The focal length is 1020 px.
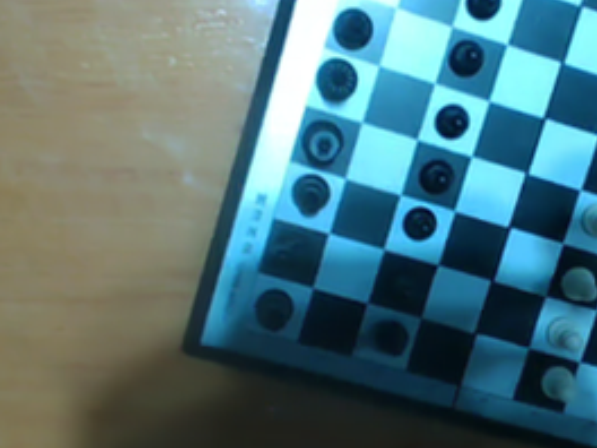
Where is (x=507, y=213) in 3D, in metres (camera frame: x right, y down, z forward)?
(0.082, -0.004, 0.398)

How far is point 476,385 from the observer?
407 mm

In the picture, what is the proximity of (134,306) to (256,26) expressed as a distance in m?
0.121

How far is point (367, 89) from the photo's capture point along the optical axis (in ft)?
1.284

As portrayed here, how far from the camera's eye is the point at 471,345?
1.326 ft

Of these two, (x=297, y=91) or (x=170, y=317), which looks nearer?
(x=297, y=91)

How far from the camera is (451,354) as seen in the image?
1.328 ft

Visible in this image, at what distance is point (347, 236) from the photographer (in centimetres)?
39.9

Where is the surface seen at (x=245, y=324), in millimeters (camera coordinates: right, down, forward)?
(-21, 39, 403)

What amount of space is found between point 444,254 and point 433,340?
0.115 feet

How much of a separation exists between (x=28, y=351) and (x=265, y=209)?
0.366ft

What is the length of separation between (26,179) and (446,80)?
16.6cm

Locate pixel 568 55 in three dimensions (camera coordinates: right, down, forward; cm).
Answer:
(10.4, -6.6, 38.9)

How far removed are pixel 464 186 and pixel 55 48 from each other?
164 millimetres

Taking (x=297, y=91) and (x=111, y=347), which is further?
(x=111, y=347)

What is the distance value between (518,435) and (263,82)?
0.176m

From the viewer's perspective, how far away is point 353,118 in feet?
1.289

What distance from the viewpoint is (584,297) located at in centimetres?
39.9

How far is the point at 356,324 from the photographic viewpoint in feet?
1.323

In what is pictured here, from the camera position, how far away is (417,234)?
1.307 ft
